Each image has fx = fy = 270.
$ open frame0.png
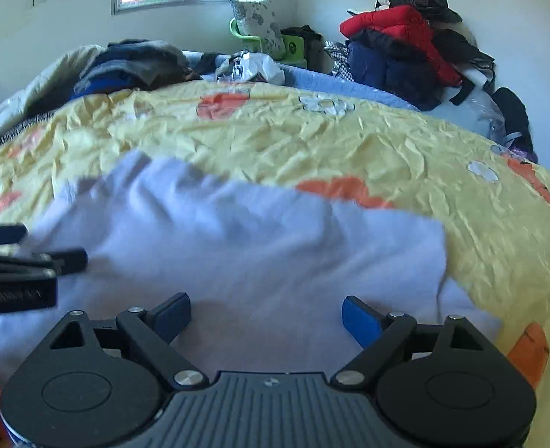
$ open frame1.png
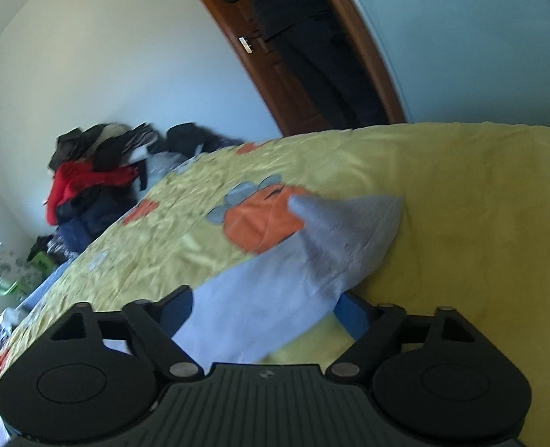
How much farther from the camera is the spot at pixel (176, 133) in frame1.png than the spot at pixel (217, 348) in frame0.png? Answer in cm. 164.2
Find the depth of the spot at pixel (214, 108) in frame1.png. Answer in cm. 182.1
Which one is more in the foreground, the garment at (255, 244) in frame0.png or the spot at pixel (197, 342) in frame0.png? spot at pixel (197, 342) in frame0.png
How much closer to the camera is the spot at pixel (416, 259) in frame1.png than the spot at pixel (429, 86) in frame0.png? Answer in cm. 93.5
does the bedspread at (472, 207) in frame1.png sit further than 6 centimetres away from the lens Yep
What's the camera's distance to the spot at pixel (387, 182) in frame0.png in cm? 27.0
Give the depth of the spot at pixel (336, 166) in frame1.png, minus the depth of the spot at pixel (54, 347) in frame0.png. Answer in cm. 19.4
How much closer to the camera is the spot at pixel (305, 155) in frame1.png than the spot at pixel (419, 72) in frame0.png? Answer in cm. 72.4
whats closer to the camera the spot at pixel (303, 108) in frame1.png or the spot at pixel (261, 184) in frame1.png spot at pixel (261, 184) in frame1.png
